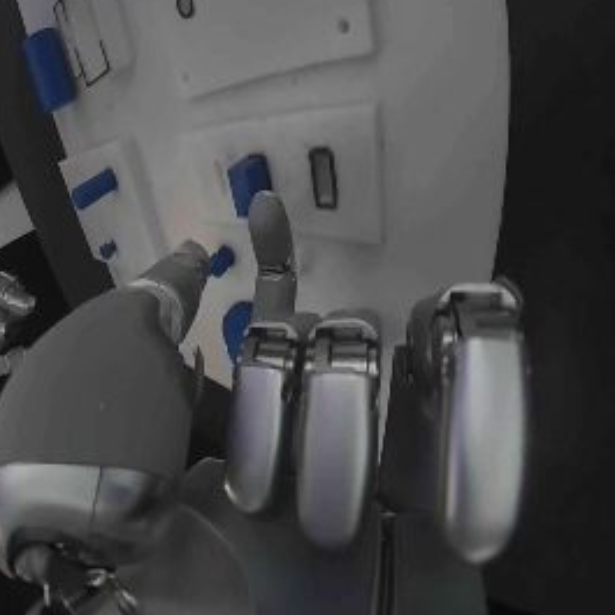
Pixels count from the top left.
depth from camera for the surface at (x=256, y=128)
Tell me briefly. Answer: Maybe 5.6 inches.
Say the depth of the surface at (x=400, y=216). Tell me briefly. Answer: About 5.5 inches from the camera.
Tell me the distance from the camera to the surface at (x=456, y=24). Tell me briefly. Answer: 3.6 inches from the camera.
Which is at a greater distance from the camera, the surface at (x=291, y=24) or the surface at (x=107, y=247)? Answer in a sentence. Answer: My answer is the surface at (x=107, y=247).
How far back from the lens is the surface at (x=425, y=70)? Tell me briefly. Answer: Roughly 4.2 inches.
